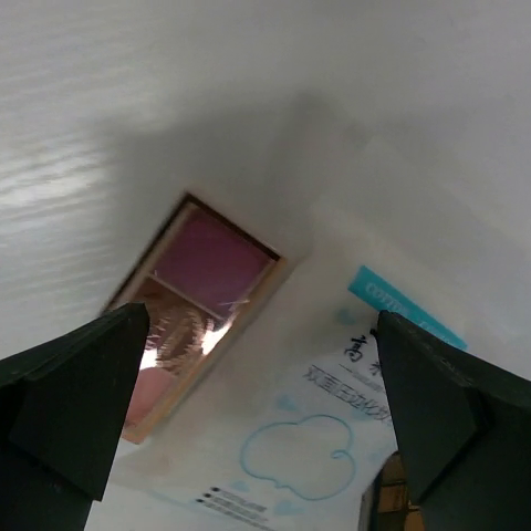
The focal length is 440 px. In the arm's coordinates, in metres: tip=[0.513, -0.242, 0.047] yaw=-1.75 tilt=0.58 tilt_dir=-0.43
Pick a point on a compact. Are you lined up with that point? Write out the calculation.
Compact: pixel (200, 299)
Spot straight below the gripper: (253, 298)
Error right in the picture: about -0.020 m
Error up in the picture: about -0.002 m
Picture right, in the arm's axes = (cos(yaw), sin(yaw)) = (cos(-1.75), sin(-1.75)) = (-0.178, -0.984)
Picture up, in the arm's axes = (-sin(yaw), cos(yaw)) = (0.984, -0.178)
Move = error right * picture right + error up * picture up = -0.020 * (-0.178, -0.984) + (-0.002) * (0.984, -0.178) = (0.002, 0.020) m
New position = tip + move = (0.513, -0.242) + (0.002, 0.020) = (0.515, -0.222) m
Distance to move = sqrt(0.002^2 + 0.020^2) = 0.02010 m
Lined up (within 0.02 m)? 0.02010 >= 0.02, so no
